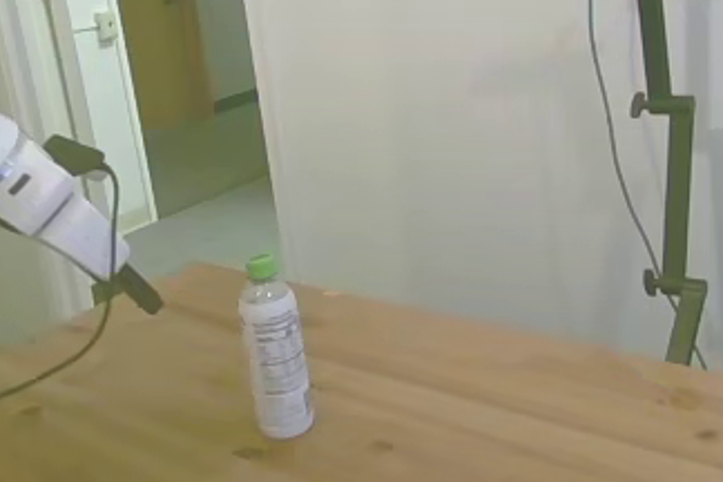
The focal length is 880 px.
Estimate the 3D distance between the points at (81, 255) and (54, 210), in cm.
4.5
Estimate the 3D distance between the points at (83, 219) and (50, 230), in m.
0.029
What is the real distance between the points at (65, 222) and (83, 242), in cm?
2.3
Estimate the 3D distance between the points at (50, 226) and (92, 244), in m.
0.038
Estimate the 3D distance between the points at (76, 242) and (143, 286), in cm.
12.5
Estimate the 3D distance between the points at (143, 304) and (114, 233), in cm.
12.2
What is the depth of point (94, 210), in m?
0.754
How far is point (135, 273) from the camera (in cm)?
84.0
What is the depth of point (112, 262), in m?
0.769
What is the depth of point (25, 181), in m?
0.745
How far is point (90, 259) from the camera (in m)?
0.756
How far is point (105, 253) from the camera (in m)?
0.763
